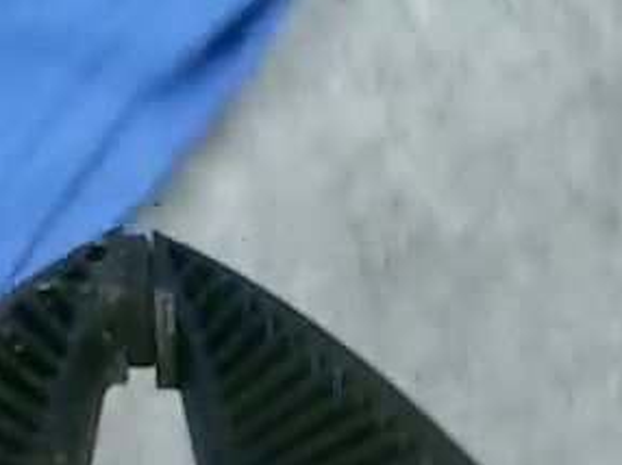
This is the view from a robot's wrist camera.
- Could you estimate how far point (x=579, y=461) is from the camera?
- 28.3 centimetres
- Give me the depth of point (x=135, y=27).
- 20.3 centimetres
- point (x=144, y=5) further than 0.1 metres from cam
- Yes
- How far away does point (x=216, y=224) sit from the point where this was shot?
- 22.9 centimetres
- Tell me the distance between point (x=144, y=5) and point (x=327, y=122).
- 5.2 centimetres
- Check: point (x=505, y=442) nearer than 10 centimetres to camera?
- No
